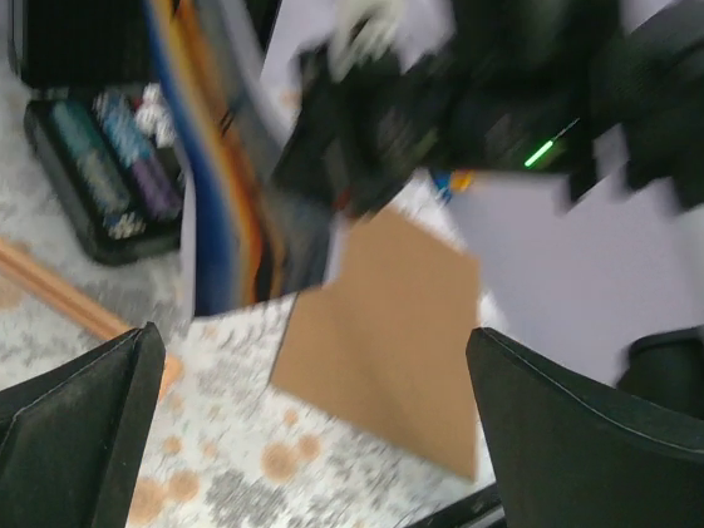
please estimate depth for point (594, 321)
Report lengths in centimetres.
About 88.6 centimetres.
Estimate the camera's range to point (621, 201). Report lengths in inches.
About 33.1 inches.
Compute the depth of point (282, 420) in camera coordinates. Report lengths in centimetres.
About 59.4 centimetres.
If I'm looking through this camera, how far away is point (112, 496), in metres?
About 0.111 metres.
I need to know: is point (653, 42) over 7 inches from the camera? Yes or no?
Yes.
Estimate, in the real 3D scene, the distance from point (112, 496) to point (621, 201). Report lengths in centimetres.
About 87.6 centimetres.
